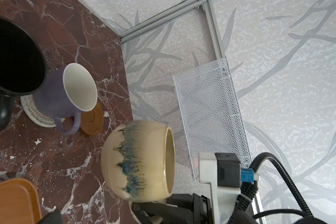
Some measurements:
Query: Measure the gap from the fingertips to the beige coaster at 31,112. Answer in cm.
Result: Approx. 32.2 centimetres
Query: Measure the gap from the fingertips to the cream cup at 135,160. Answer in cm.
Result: Approx. 10.0 centimetres
